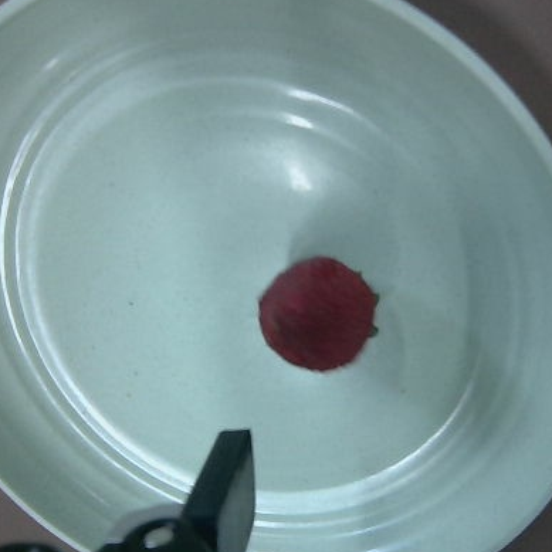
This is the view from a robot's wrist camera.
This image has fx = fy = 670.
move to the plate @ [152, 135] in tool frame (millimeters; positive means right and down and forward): (-69, -76, 34)
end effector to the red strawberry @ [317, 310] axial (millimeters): 28
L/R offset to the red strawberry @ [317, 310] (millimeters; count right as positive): -25
